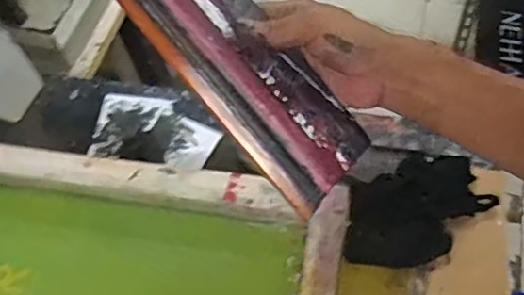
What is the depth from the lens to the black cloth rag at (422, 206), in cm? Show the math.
Edge pixels: (349, 204), (499, 204)
Actual size parallel to the image plane ≈ 15.4 cm
Size in the image = 499 - 349 = 150 px
Focal length ≈ 570 px
Depth = focal length * actual size / size in the image = 570 * 15.4 / 150 = 58.5 cm
